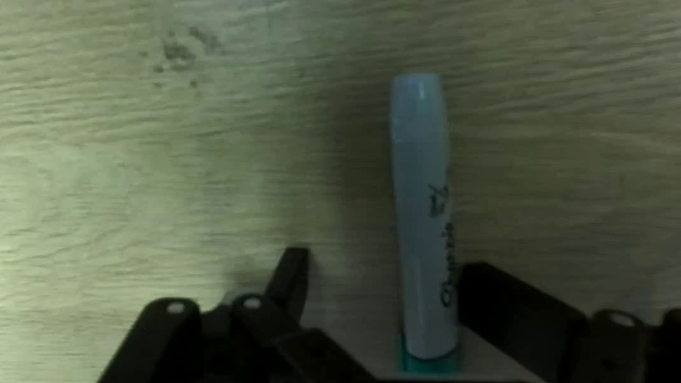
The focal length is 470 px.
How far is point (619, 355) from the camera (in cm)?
9.4
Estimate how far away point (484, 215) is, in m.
0.145
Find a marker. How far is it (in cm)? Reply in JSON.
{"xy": [419, 127], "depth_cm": 12.4}
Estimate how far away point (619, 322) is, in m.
0.114
